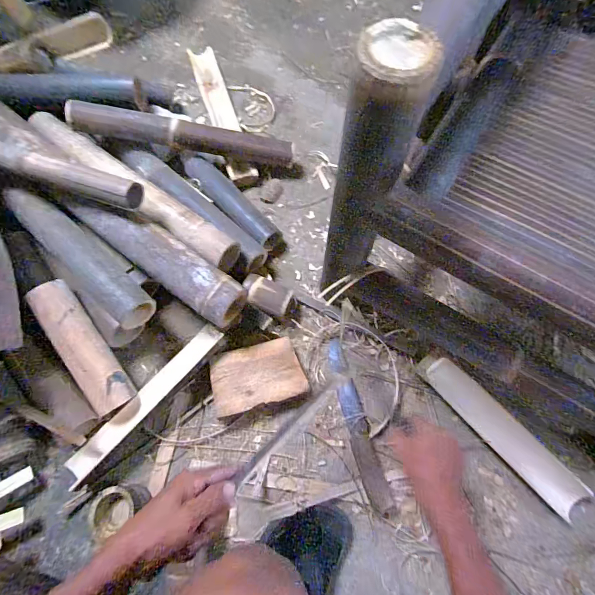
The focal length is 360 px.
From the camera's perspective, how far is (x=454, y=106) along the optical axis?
29.64 inches

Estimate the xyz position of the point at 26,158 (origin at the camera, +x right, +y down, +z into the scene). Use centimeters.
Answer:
(-46.9, -24.0, 61.5)

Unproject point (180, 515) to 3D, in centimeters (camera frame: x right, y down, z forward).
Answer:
(-12.6, 23.5, 38.4)

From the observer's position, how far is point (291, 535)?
1.831 ft

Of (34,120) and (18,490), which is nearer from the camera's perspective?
(18,490)

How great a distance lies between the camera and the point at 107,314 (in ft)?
2.079

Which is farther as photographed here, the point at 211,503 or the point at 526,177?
the point at 526,177

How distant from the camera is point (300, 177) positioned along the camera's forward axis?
0.880 metres

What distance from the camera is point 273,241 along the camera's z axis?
0.788 meters

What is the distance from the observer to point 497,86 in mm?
707

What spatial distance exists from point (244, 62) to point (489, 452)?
1.120 m

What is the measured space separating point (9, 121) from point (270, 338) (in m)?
0.696

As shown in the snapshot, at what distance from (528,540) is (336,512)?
1.047ft

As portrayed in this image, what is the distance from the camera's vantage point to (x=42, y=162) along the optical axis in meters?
0.614

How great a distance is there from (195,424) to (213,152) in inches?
23.31

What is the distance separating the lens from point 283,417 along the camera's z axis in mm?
660

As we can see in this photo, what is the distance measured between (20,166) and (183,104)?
48.6cm

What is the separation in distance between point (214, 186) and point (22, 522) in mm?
704

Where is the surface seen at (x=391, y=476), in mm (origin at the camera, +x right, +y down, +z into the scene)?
(163, 311, 618)

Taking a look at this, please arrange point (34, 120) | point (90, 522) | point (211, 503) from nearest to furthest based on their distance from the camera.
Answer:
point (211, 503) < point (90, 522) < point (34, 120)

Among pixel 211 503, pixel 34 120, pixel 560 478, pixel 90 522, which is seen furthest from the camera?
pixel 34 120

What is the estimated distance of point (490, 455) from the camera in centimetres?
62.6

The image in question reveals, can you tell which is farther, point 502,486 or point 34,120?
point 34,120
